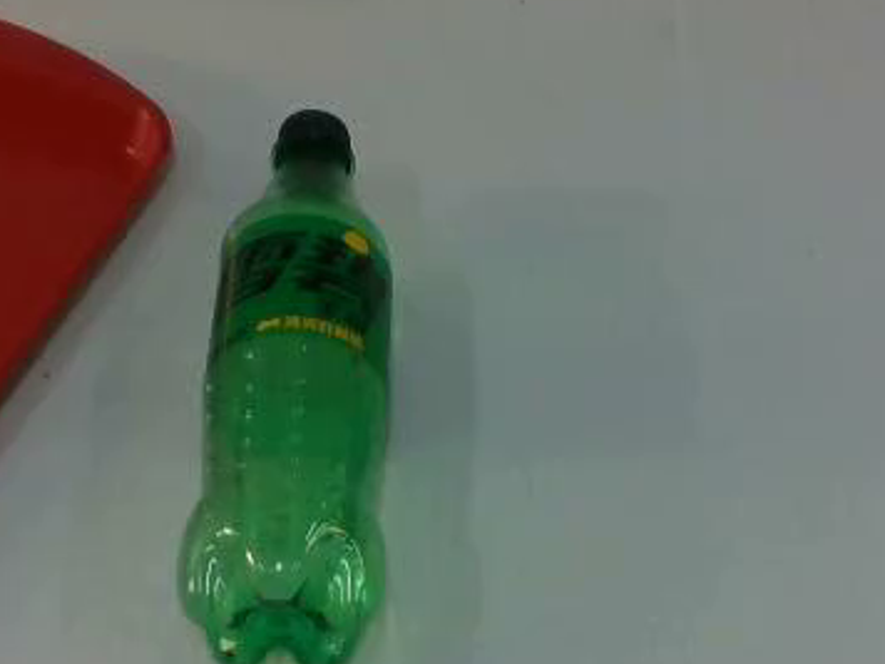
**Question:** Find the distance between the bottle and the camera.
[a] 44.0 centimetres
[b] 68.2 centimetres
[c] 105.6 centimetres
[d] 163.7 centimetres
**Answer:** [a]

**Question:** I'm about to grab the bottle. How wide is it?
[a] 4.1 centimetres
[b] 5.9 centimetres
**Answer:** [b]

